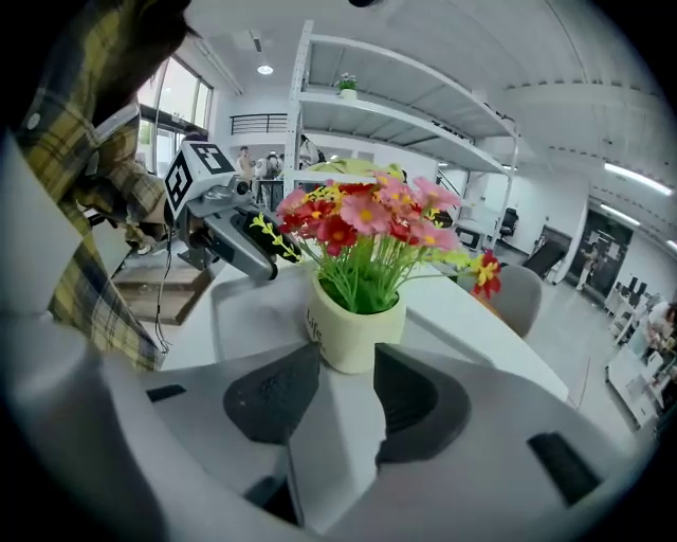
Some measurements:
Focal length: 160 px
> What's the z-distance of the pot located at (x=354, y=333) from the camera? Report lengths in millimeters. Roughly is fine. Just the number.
147
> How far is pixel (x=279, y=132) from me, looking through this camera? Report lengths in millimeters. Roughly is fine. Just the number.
5185
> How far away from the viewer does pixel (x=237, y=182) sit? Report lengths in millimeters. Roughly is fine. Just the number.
172
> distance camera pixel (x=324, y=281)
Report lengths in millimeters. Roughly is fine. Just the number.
184
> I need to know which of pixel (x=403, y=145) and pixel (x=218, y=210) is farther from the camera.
pixel (x=403, y=145)
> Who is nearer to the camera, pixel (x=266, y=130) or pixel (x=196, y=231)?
pixel (x=196, y=231)
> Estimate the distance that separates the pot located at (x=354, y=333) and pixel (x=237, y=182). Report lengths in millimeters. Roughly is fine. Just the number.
230
